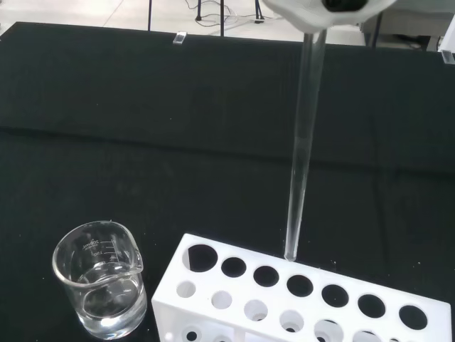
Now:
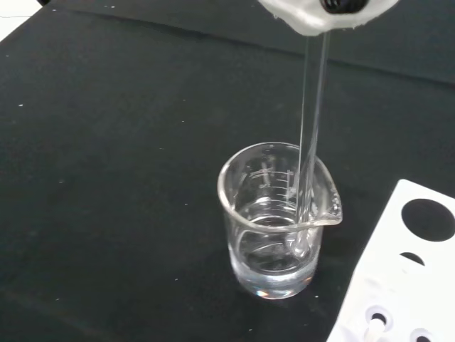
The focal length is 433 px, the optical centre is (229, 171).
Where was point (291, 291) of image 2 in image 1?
[127, 330]
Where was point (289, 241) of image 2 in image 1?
[108, 291]
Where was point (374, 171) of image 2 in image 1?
[191, 227]
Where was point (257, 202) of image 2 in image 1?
[95, 267]
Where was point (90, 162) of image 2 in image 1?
out of view
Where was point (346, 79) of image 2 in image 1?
[171, 159]
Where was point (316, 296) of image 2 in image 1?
[148, 329]
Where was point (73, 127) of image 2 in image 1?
out of view
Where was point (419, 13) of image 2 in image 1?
[224, 102]
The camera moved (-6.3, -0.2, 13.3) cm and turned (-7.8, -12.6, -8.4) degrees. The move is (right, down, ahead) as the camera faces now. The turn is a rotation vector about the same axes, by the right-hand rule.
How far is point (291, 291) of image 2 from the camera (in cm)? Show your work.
Match in image 1: (127, 330)
Lens distortion: small
With the camera's turn undone = (127, 330) rotated by (7.8, 12.6, 8.4) degrees = (209, 254)
Shift in x = 209 − 291 = -82 px
Pixels from centre = 209 − 229 = -20 px
Depth = (focal length × move right − pixels from centre × move ahead) / shift = (433 × (-6.3) − (-20) × 13.3) / (-82) = (-2727.9 − (-266)) / (-82) = -2461.9 / (-82) = 30.0 cm
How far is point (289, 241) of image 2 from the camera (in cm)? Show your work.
Match in image 1: (108, 291)
Lens distortion: small
With the camera's turn undone = (108, 291) rotated by (7.8, 12.6, 8.4) degrees = (197, 215)
Shift in x = 197 − 289 = -92 px
Pixels from centre = 197 − 229 = -32 px
Depth = (focal length × move right − pixels from centre × move ahead) / shift = (433 × (-6.3) − (-32) × 13.3) / (-92) = (-2727.9 − (-425.6)) / (-92) = -2302.3 / (-92) = 25.0 cm
